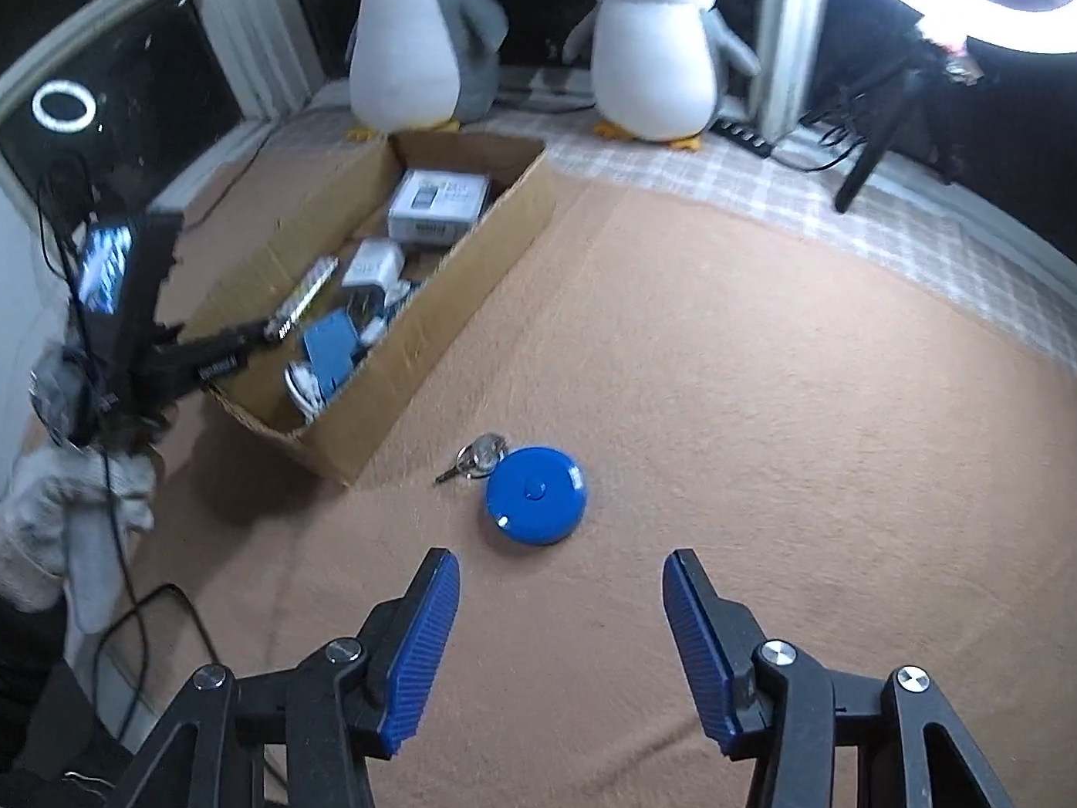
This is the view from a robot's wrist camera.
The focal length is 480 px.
### Tell me how wide the round blue disc is. [inches] A rough figure will do.
2 inches

### Where along the depth axis is the cardboard box at pixel <345, 212>, counting from the camera (inches)? A rough figure will do.
13 inches

### Need the farther of the round blue disc and the large penguin at pixel <657, 32> from the camera.
The large penguin

